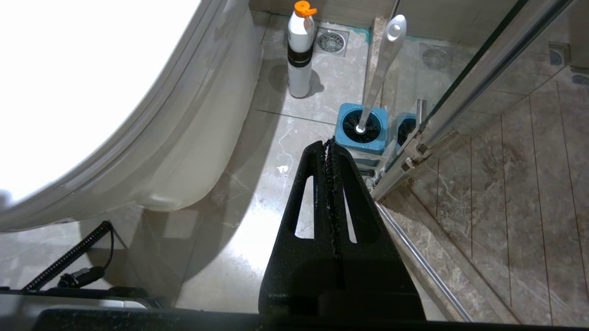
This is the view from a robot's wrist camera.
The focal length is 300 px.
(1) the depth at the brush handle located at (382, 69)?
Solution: 412 mm
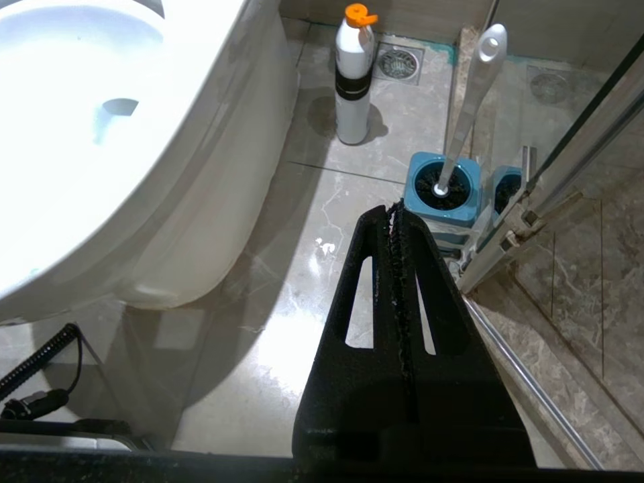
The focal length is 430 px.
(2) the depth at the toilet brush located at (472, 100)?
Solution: 410 mm
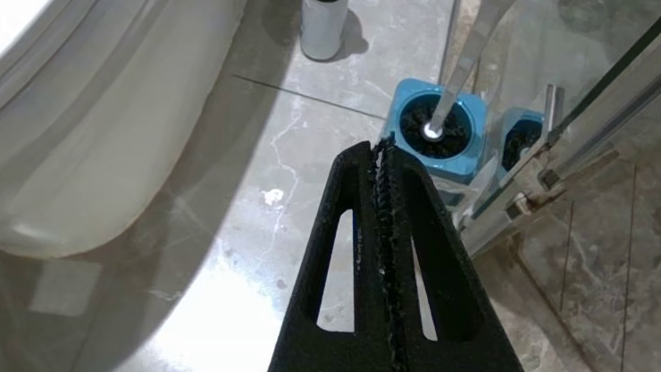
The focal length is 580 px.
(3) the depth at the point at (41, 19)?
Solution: 312 mm
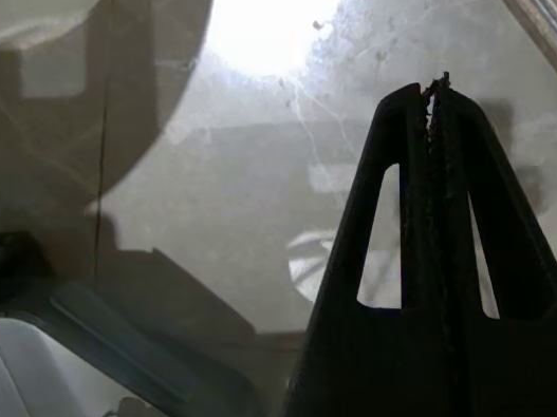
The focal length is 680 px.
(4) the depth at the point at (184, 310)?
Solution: 731 mm
